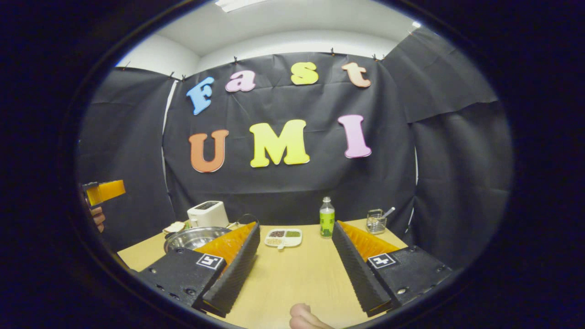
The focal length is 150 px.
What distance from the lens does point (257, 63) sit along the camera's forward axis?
0.879m

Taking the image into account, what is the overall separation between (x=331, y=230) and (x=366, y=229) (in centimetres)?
19.2

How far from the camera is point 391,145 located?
0.801m

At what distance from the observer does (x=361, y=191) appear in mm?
846

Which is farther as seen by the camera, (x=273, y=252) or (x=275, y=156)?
(x=275, y=156)

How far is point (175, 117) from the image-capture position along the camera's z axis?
0.874 meters

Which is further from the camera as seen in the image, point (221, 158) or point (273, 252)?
point (221, 158)

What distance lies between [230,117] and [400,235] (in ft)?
5.248

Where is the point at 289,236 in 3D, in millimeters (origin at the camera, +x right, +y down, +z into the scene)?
(-13, 348, 591)

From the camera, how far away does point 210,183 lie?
893 mm

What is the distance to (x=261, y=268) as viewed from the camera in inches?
14.76

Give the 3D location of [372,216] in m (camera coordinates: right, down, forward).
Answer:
(0.369, 0.255, 0.581)

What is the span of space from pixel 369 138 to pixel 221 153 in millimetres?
963

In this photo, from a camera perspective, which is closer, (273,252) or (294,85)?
(273,252)

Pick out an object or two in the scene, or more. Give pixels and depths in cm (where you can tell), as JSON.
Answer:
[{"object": "sandwich plate", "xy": [176, 226], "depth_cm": 53.2}, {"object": "green-labelled bottle", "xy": [326, 223], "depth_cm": 56.2}, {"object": "wire utensil holder", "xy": [375, 222]}, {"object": "pot", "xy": [194, 238]}]

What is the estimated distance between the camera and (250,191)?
2.930 feet

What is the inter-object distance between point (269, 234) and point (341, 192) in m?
0.501

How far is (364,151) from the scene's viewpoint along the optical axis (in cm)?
82.7
